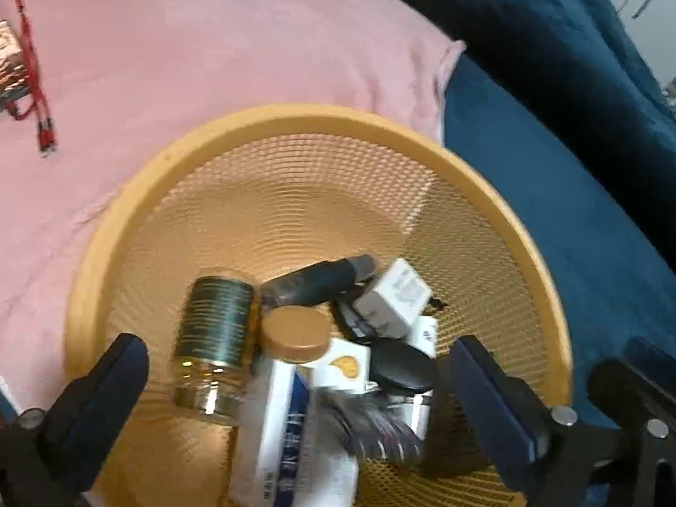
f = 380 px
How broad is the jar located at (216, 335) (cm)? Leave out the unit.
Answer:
4.0
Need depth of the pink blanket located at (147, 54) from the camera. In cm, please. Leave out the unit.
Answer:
33.5
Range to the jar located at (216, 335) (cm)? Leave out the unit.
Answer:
18.9
